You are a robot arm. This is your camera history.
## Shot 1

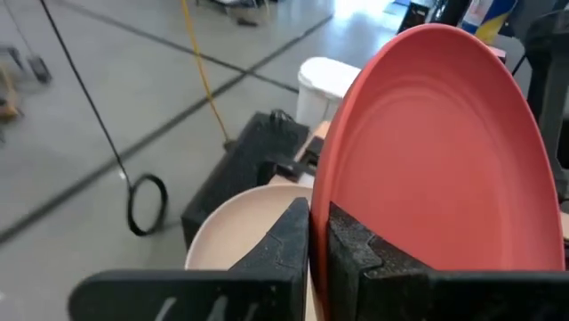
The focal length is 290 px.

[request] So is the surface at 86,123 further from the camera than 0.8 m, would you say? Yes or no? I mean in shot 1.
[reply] Yes
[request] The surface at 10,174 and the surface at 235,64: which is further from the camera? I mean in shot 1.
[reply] The surface at 235,64
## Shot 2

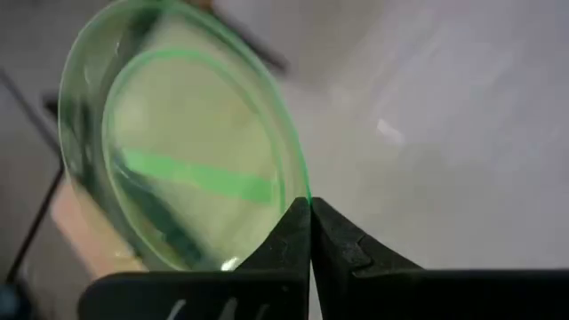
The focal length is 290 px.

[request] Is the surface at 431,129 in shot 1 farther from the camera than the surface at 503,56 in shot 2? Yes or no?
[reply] No
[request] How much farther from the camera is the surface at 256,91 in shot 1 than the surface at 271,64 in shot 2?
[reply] 2.09 m
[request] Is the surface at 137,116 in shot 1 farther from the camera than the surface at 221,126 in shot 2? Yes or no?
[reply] Yes
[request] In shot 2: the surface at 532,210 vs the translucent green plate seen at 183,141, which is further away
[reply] The surface at 532,210
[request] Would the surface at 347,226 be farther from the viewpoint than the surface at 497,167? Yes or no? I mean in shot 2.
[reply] No
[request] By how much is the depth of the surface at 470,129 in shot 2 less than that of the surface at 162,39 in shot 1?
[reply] 2.58 m
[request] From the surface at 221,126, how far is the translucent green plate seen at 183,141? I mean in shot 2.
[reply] 0.03 m
